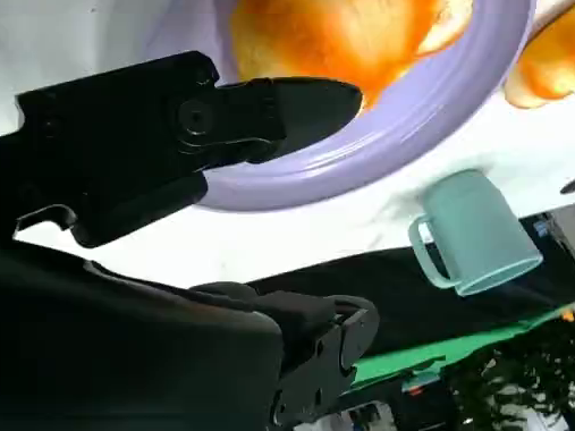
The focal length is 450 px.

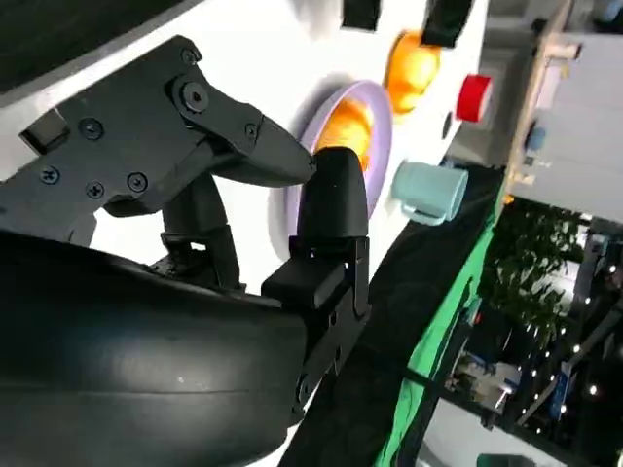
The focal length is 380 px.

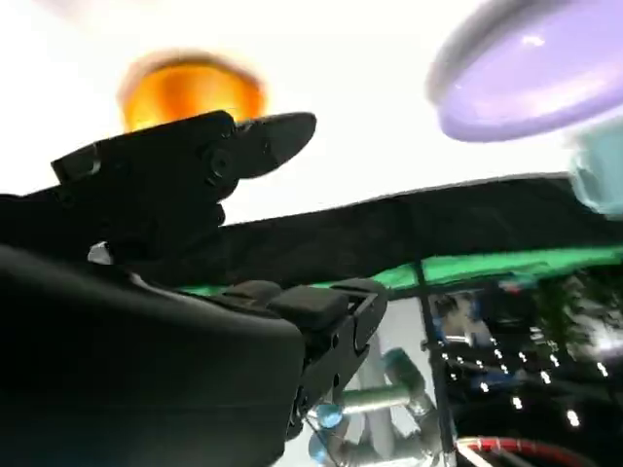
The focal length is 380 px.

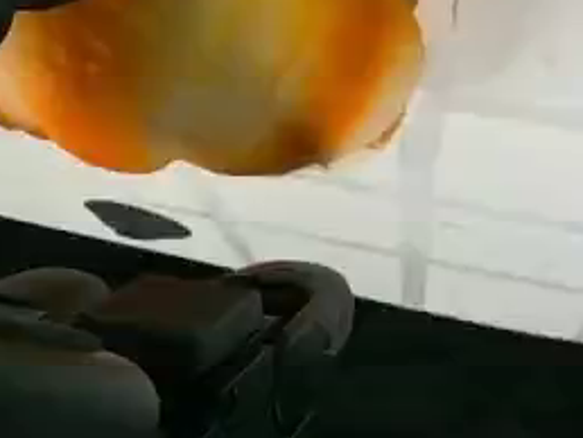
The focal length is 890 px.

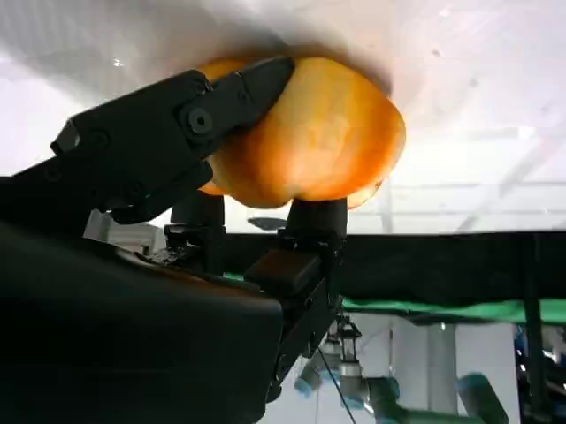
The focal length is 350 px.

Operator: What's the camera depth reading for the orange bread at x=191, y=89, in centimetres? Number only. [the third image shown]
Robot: 24.9
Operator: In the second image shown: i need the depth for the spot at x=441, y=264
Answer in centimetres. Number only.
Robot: 101.4
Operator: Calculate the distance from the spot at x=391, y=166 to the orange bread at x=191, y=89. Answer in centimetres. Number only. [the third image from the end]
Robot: 28.6
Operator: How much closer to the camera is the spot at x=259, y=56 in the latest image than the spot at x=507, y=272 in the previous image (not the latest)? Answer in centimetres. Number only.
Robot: 25.6
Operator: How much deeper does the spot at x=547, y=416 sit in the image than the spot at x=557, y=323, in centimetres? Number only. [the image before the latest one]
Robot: 29.9
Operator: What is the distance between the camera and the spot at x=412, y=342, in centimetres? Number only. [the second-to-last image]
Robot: 77.0
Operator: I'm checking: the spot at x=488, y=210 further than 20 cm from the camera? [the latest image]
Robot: Yes
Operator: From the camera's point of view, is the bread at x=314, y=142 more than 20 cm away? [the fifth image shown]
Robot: No
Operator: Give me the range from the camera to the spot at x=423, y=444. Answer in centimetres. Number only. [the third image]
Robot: 150.2
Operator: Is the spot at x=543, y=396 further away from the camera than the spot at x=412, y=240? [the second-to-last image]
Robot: Yes
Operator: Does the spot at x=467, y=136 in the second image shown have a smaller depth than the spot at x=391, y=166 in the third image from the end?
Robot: No
